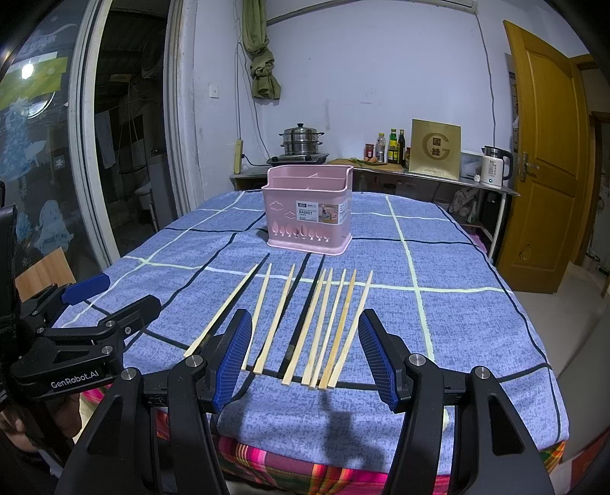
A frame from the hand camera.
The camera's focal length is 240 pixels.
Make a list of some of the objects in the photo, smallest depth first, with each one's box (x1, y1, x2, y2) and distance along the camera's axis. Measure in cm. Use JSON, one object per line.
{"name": "wooden chopstick", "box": [319, 270, 356, 390], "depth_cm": 18.6}
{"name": "wooden chopstick", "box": [328, 271, 373, 389], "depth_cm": 18.7}
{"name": "wooden chopstick", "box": [282, 269, 326, 386], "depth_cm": 18.9}
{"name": "wooden chopstick", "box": [301, 268, 333, 386], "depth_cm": 18.9}
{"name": "wooden chopstick", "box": [253, 264, 295, 375], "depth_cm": 20.1}
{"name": "wooden chopstick", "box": [278, 255, 325, 379], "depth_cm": 21.8}
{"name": "blue plaid tablecloth", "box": [58, 192, 568, 472], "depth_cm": 29.3}
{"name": "pink plastic basket", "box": [262, 165, 353, 255], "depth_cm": 37.4}
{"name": "white electric kettle", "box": [481, 146, 514, 188], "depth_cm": 90.3}
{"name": "gold box", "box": [409, 119, 461, 180], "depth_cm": 101.9}

